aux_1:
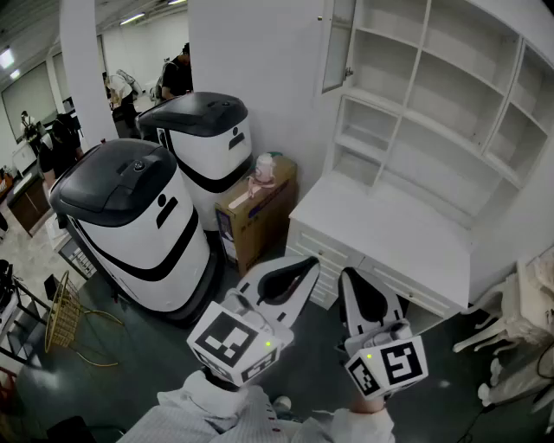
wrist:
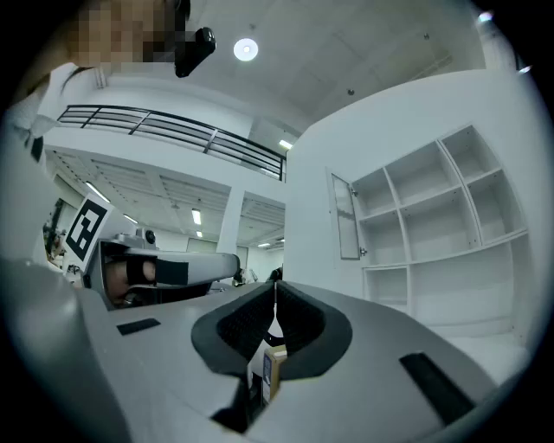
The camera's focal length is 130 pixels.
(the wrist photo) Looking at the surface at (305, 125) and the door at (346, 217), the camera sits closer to the door at (346, 217).
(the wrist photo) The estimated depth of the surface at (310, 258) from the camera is 5 ft.
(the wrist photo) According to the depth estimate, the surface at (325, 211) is 5 ft from the camera.
